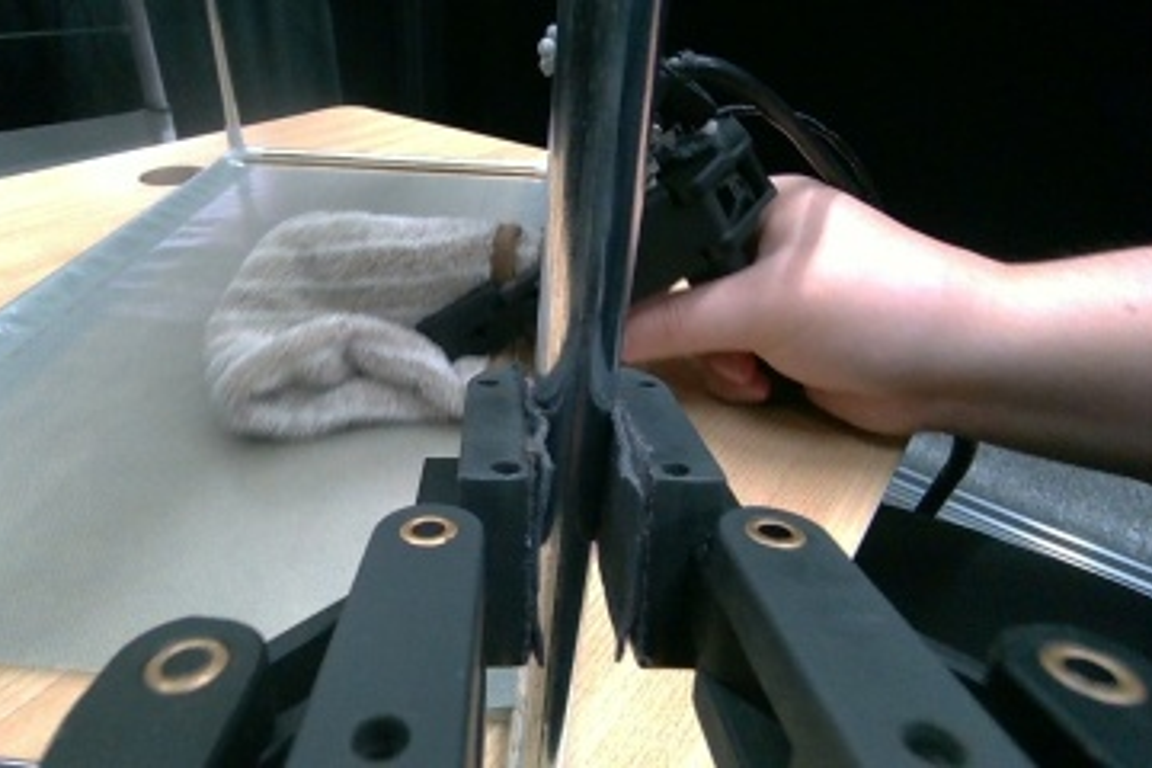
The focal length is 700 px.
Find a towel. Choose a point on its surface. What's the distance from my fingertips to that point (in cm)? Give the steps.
Where the fingertips would meet: pixel (552, 430), depth ≈ 11.4 cm
Towel: pixel (328, 328), depth ≈ 26.0 cm
Forward = object depth - fingertip depth = 26.0 - 11.4 = 14.6 cm
Right of the fingertips ≈ -7.2 cm
Down from the fingertips ≈ -2.9 cm
Straight-line distance = sqrt(forward^2 + right^2 + down^2) = sqrt(14.6^2 + (-7.2)^2 + (-2.9)^2) = 16.5 cm
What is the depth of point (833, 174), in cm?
25.9
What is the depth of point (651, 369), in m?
0.318
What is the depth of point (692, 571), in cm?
7.8
